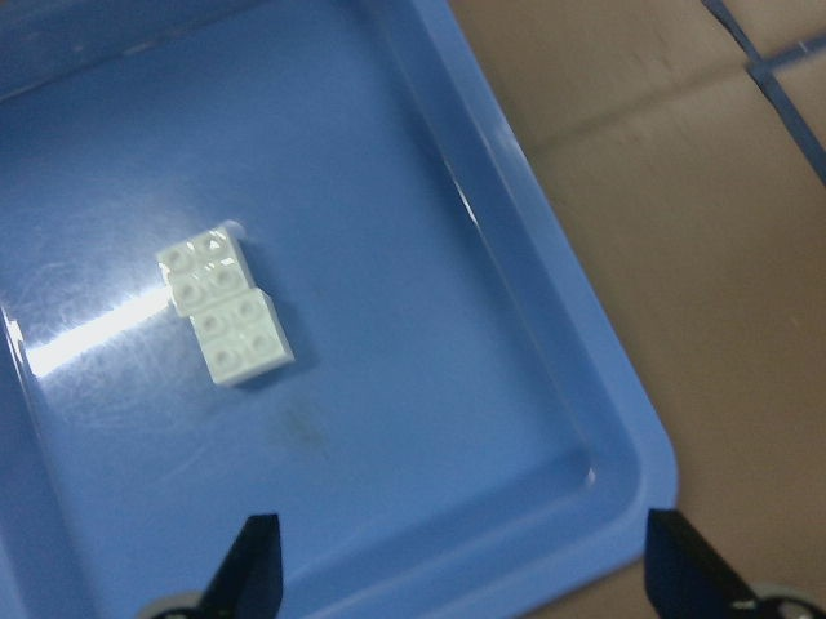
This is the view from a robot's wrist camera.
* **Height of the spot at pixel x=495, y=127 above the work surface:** 2.9 cm
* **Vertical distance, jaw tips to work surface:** 10.1 cm
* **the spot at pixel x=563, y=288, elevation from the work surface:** 2.7 cm
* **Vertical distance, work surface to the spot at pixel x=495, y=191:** 2.0 cm
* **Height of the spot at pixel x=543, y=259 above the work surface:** 2.8 cm
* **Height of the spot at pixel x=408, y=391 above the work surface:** 0.0 cm
